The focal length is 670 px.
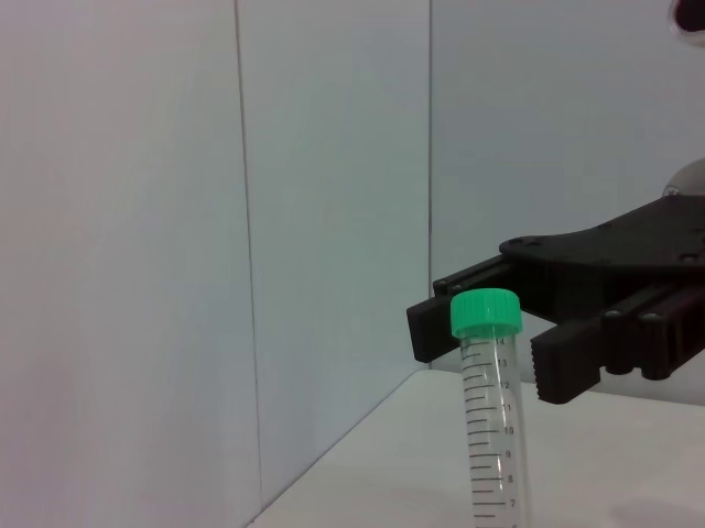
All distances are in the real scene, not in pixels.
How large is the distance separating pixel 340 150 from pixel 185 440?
0.923ft

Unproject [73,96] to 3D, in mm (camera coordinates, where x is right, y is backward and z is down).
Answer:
(-132, -330, -83)

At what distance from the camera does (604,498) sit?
1.799ft

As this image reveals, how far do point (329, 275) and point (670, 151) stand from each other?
0.378 meters

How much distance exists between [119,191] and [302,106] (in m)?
0.202

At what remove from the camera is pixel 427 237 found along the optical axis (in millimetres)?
816

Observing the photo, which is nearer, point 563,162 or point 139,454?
point 139,454

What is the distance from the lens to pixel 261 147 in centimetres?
47.8

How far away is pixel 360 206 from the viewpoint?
2.084 ft

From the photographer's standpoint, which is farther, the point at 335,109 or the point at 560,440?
the point at 560,440

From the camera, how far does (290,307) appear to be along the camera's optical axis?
0.535 metres

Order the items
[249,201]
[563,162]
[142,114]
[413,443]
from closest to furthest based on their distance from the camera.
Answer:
[142,114], [249,201], [413,443], [563,162]

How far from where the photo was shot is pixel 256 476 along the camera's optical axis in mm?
516

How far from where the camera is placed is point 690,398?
742 millimetres

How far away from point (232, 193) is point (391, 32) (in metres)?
0.300

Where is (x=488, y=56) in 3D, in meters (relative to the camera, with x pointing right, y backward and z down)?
(0.157, -0.742, -0.232)

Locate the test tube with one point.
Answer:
(490, 417)

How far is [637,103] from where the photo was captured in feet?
2.268
